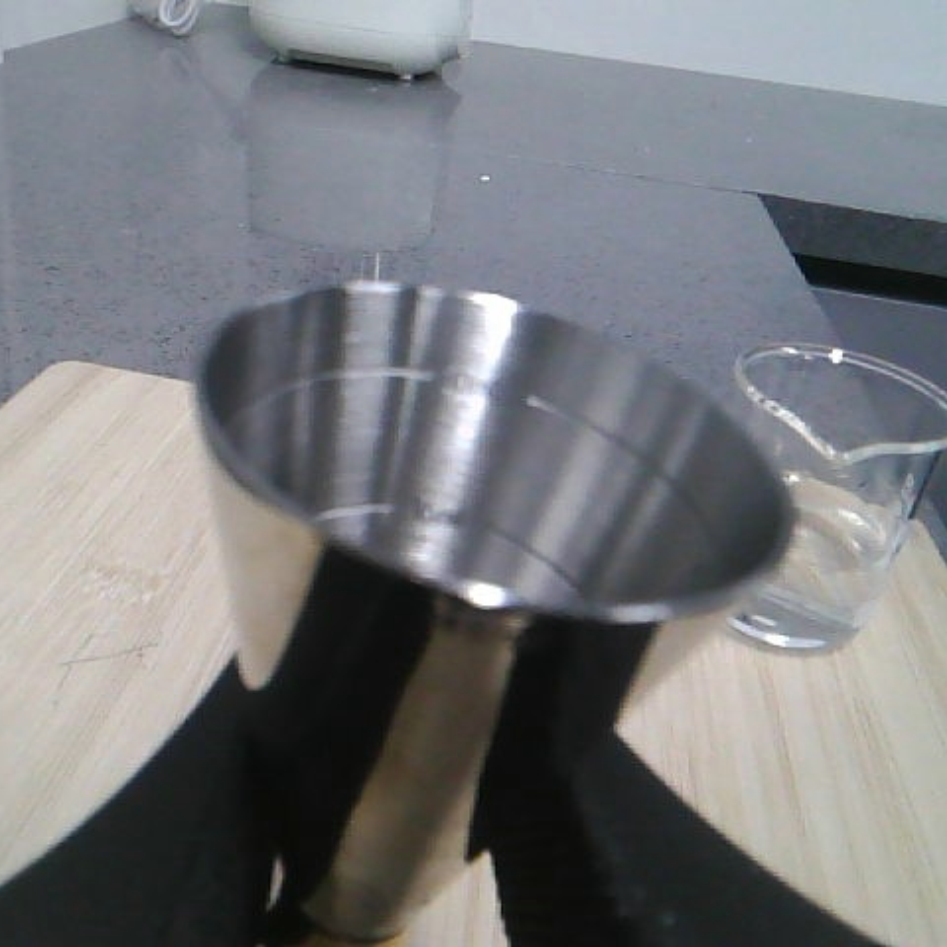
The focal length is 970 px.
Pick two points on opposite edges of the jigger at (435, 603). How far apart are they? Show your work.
Real size ≈ 3.9 cm
Edges: (240, 628), (776, 561)
Apparent size = √((776 − 240)² + (628 − 561)²) = 540 px
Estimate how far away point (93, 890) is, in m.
0.061
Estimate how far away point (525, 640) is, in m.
0.059
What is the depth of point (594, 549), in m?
0.104
